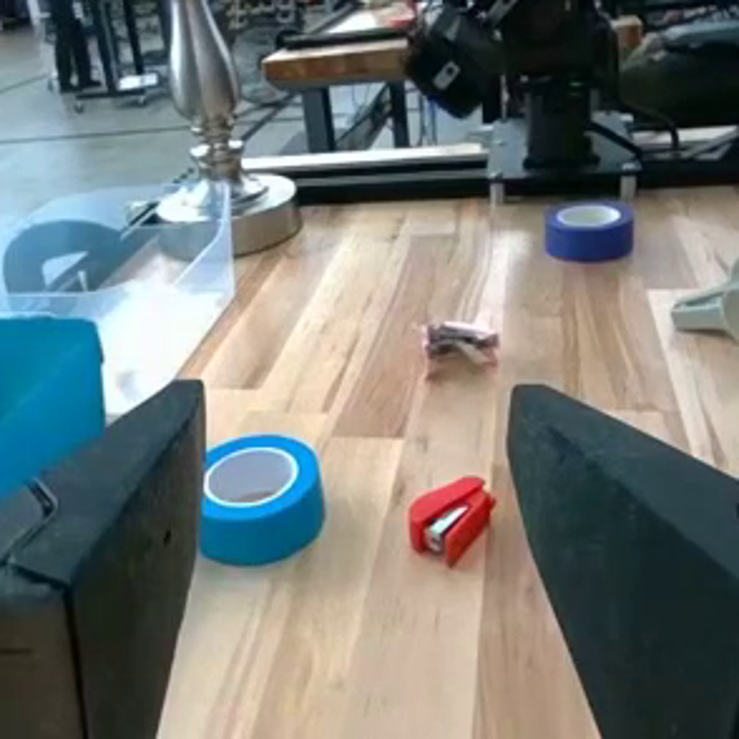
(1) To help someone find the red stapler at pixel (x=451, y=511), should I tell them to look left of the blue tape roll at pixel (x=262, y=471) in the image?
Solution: no
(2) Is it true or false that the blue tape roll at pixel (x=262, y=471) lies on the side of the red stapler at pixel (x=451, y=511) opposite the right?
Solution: true
